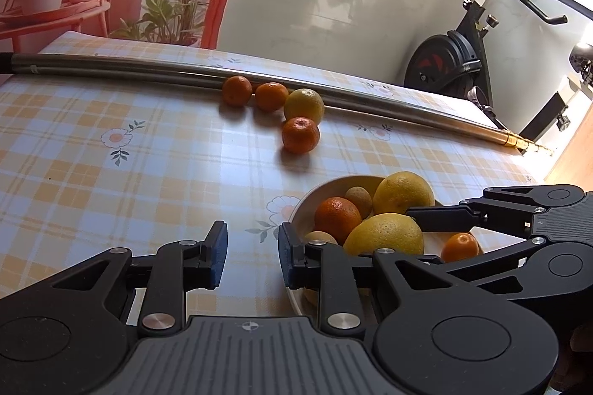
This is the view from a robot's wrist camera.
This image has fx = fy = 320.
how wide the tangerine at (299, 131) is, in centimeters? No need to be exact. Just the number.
4
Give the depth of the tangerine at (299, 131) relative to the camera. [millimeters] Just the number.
308
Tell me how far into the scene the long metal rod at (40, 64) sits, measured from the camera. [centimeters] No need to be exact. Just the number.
34
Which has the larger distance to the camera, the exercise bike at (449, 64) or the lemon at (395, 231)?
exercise bike
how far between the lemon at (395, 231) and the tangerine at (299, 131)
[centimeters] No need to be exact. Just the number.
15
